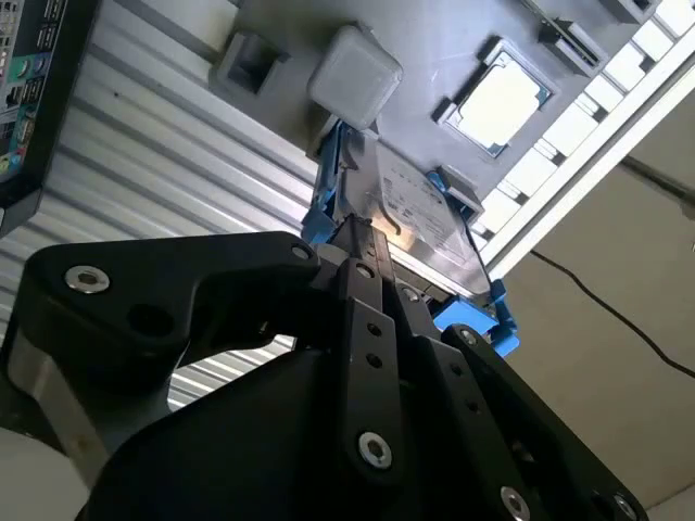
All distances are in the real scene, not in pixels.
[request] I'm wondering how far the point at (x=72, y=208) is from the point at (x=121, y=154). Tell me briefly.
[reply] It's about 6.8 cm.
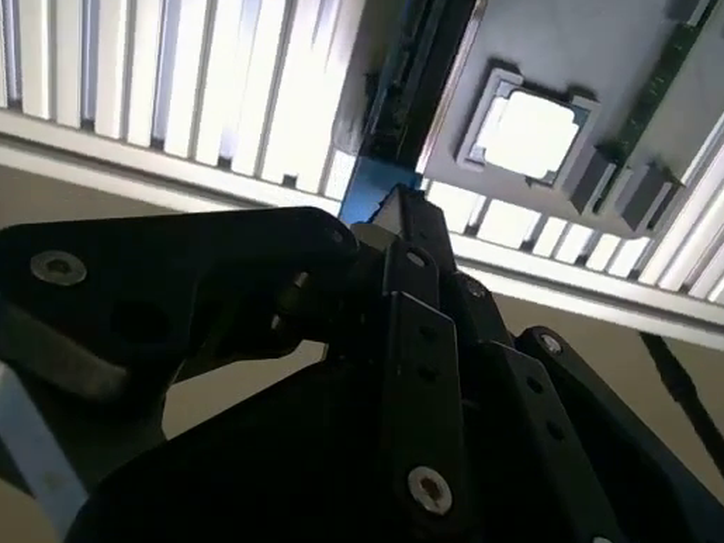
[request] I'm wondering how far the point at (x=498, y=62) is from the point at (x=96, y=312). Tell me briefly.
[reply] It's about 27.0 cm.
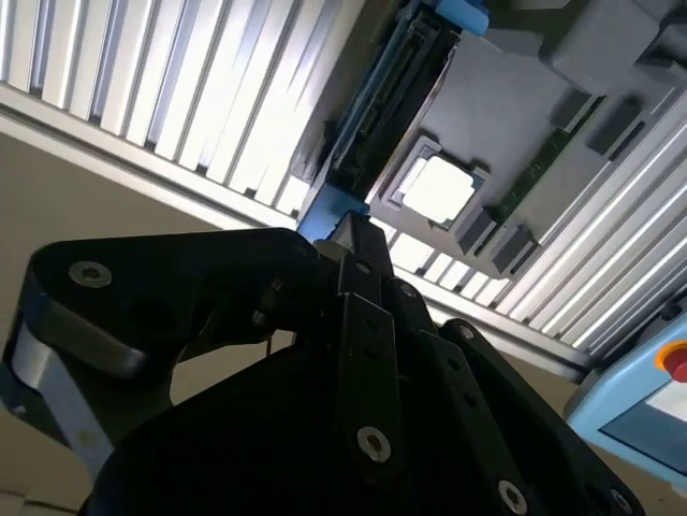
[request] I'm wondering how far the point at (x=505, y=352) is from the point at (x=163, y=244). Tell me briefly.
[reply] It's about 39.9 cm.
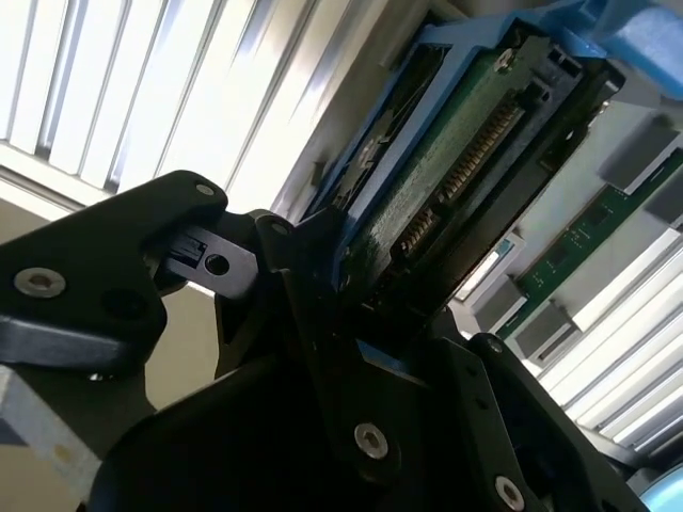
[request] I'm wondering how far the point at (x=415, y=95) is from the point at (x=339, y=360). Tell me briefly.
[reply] It's about 10.7 cm.
